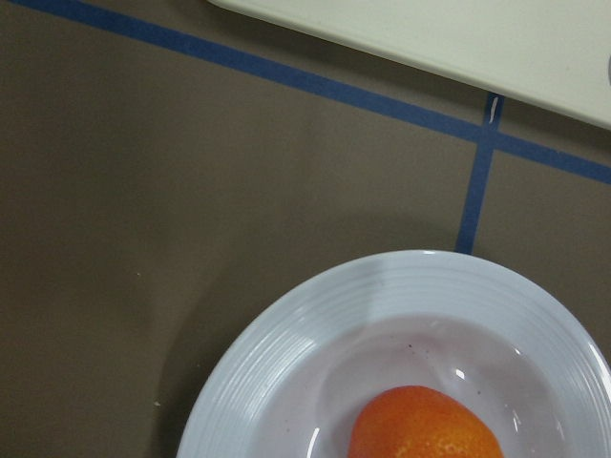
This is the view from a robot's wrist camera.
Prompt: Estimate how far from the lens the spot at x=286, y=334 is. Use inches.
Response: 8 in

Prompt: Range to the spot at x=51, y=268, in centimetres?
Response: 21 cm

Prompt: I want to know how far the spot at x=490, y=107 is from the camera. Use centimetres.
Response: 25 cm

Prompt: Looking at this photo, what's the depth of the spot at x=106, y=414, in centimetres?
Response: 21 cm

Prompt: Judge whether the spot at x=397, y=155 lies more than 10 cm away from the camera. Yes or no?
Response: yes

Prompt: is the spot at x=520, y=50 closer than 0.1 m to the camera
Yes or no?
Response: no

